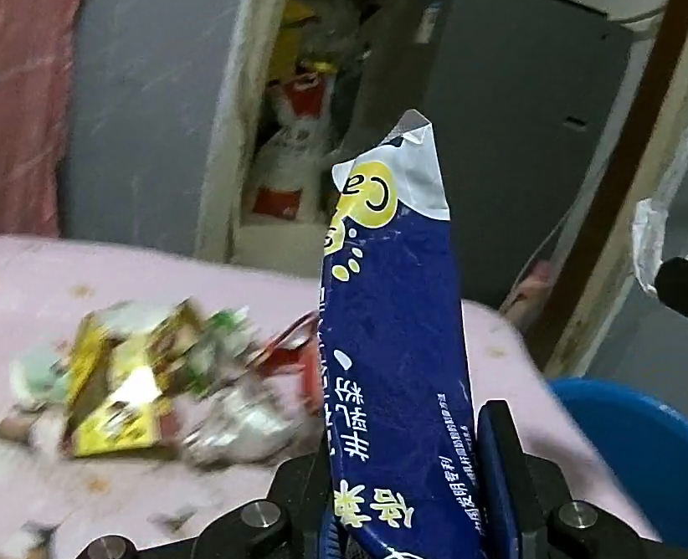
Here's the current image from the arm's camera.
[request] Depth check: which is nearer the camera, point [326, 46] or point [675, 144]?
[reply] point [675, 144]
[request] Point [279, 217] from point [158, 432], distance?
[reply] 148.5 centimeters
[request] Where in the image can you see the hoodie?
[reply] not in frame
